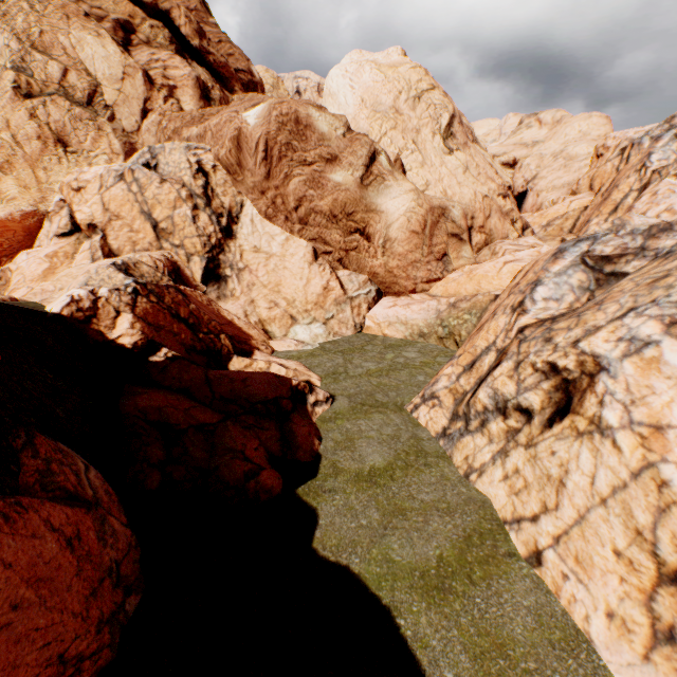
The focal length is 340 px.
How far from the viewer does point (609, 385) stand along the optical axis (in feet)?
21.7

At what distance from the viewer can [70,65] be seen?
24734 mm

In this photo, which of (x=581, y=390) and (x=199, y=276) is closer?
(x=581, y=390)

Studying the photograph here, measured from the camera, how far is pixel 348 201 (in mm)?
21953

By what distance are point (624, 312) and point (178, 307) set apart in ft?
45.5

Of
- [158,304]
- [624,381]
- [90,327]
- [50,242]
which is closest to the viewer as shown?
[624,381]

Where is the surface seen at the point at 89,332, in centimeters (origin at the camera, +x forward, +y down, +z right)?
(1038, -18, -764)

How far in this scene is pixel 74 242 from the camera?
21.4 m

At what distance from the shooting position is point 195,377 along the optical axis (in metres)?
11.5

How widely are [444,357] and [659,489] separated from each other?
41.0 ft

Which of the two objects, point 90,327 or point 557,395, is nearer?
point 557,395

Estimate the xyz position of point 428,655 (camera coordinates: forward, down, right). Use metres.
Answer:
(5.61, 5.25, 1.50)

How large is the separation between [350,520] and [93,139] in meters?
31.4

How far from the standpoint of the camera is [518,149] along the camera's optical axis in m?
67.8

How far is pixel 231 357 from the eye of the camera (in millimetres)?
15109

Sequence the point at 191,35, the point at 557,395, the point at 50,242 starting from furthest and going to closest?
the point at 191,35, the point at 50,242, the point at 557,395

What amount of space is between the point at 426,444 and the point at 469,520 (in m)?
2.93

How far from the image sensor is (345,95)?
95.6ft

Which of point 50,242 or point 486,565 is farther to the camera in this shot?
point 50,242

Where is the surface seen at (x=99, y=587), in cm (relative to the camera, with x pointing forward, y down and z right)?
(504, 371, -355)

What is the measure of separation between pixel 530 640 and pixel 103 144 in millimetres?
34509

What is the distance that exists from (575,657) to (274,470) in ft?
22.9

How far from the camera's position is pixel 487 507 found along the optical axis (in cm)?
859
